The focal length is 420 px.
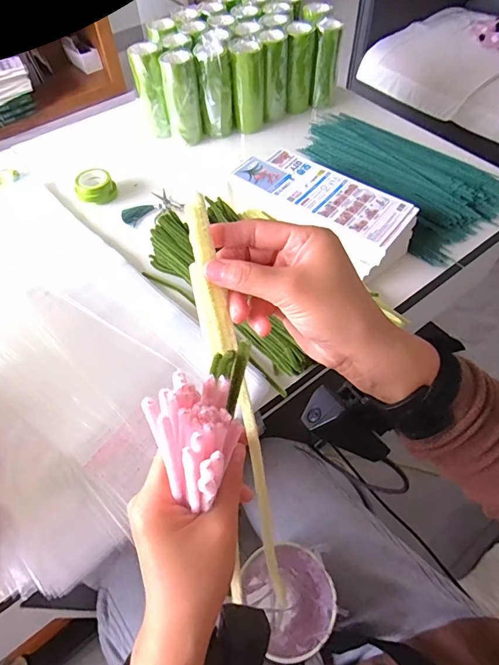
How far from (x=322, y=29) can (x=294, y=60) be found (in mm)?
75

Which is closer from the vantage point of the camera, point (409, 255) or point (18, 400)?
point (18, 400)

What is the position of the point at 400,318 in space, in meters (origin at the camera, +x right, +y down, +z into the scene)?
(0.205, -0.019, 0.569)

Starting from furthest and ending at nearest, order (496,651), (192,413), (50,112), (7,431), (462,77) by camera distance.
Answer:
1. (50,112)
2. (462,77)
3. (7,431)
4. (496,651)
5. (192,413)

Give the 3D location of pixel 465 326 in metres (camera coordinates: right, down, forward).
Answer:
(0.681, -0.019, 1.319)

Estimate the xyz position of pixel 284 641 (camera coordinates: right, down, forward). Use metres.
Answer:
(0.032, 0.280, 0.378)

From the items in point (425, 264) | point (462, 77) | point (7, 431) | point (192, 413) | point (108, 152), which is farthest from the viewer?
point (462, 77)

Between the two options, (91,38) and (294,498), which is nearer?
(294,498)

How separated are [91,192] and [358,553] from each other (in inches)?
26.78

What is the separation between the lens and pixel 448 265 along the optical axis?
647mm

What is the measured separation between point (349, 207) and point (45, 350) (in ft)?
1.581

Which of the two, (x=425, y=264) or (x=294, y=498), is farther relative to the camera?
(x=425, y=264)

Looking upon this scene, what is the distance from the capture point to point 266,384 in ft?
1.686

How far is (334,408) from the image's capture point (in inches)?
11.28

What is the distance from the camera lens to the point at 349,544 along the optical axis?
0.496 m

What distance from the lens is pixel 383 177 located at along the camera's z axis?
749 millimetres

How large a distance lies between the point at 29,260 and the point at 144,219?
0.637ft

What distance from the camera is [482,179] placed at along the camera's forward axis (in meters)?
0.759

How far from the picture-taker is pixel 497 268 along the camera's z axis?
4.301 feet

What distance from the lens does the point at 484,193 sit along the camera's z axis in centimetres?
72.8

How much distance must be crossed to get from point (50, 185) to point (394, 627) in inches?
33.16

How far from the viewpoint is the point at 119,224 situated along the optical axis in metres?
0.712

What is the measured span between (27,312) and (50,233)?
7.28 inches
